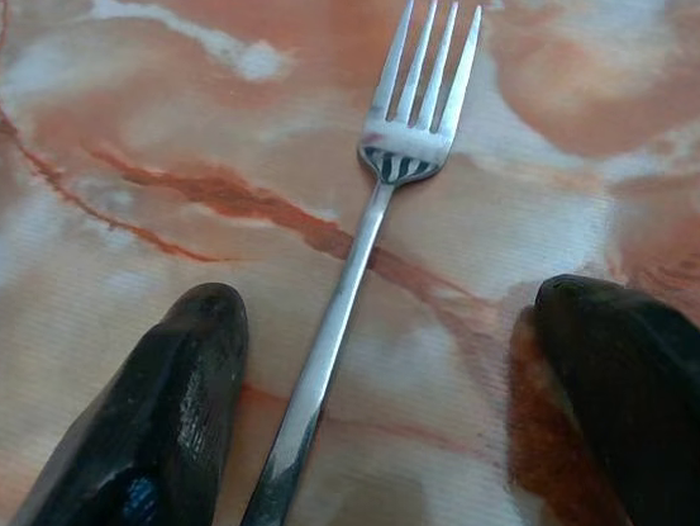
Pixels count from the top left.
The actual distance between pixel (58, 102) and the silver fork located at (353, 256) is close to 3.5 inches.
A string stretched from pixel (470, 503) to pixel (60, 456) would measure 2.4 inches.
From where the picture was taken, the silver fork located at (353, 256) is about 4.1 inches away.
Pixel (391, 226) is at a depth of 4.3 inches.
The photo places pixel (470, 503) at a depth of 3.3 inches.
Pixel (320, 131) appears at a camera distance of 4.8 inches.
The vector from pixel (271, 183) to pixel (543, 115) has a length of 2.7 inches.
